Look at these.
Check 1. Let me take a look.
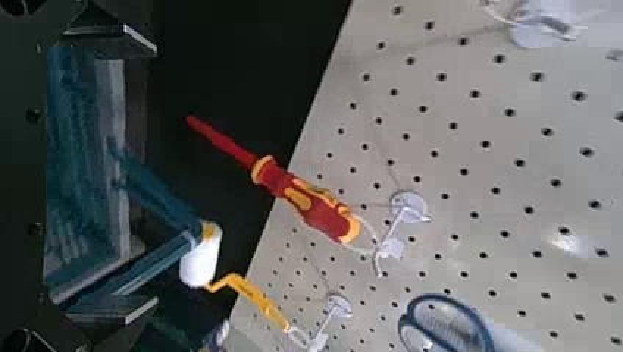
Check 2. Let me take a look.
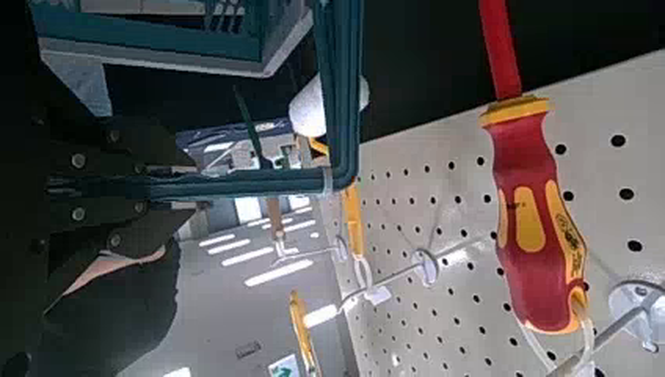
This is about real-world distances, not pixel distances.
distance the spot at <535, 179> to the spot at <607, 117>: 0.091 m
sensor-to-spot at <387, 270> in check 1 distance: 0.342 m
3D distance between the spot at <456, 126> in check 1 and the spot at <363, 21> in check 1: 0.118 m
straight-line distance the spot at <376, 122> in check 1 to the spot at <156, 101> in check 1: 0.325 m
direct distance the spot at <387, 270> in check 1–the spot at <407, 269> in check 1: 0.023 m
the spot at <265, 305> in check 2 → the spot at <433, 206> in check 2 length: 3.522 m
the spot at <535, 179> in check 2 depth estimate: 0.131 m
